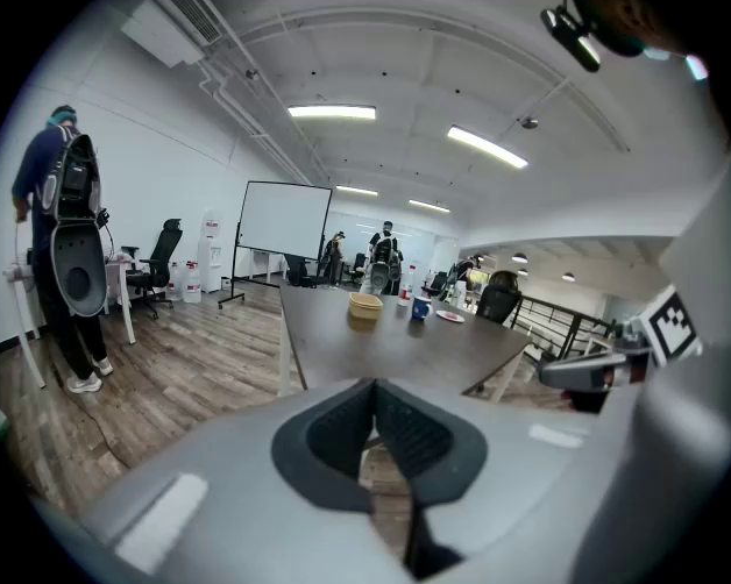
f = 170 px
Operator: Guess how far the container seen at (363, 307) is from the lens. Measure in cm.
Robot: 62.7
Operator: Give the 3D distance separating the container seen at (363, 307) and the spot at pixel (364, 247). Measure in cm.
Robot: 545.4
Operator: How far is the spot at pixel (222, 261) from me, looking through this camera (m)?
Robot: 2.934
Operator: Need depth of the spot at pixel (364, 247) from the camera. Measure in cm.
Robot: 584.7
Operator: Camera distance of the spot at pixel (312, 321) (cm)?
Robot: 51.1
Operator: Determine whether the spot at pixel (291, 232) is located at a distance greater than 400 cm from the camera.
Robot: Nope
